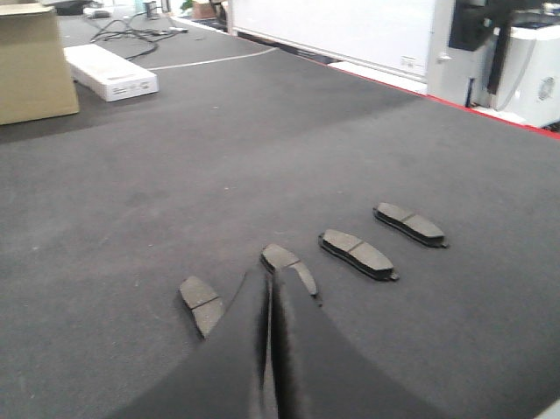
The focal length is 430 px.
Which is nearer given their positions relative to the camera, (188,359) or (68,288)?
(188,359)

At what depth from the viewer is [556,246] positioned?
0.56 m

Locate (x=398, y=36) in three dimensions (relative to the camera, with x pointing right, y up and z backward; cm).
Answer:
(31.6, 46.5, -115.3)

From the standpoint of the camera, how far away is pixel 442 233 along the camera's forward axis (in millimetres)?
557

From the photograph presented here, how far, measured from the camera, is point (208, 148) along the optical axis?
2.735 feet

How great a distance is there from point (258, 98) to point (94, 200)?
566 millimetres

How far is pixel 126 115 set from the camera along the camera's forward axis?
100.9 centimetres

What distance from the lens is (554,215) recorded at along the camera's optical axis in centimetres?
61.3

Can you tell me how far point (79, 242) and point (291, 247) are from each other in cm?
28.2

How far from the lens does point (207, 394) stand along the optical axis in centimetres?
6.9

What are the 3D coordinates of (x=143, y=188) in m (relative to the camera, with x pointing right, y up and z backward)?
(-0.223, 0.034, -0.700)

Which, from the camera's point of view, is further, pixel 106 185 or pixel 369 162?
pixel 369 162

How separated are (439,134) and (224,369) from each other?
0.87m

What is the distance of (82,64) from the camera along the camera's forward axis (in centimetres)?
124.9

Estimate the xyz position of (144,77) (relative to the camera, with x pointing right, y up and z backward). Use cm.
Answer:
(-36.3, 35.4, -113.7)

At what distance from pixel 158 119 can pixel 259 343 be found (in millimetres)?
961

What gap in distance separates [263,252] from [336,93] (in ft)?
2.33

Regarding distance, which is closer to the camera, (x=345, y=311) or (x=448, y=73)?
(x=345, y=311)

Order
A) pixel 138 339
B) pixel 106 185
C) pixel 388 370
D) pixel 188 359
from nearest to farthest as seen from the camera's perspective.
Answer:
1. pixel 188 359
2. pixel 388 370
3. pixel 138 339
4. pixel 106 185

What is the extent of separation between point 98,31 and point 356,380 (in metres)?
2.40

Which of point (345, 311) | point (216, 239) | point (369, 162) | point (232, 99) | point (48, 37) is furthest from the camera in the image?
point (232, 99)

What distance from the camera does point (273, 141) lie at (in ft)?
2.82

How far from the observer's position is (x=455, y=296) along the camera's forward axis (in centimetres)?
48.5
